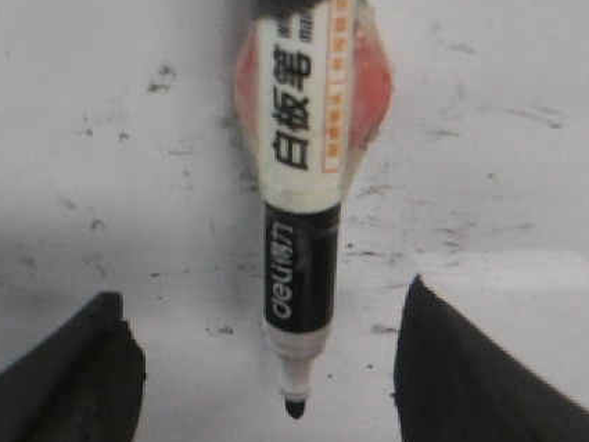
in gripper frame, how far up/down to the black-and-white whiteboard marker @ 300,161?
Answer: 3.5 cm up.
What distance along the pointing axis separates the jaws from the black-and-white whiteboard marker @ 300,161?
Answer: Approximately 1.3 cm.
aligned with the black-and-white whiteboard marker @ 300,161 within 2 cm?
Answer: Nope.
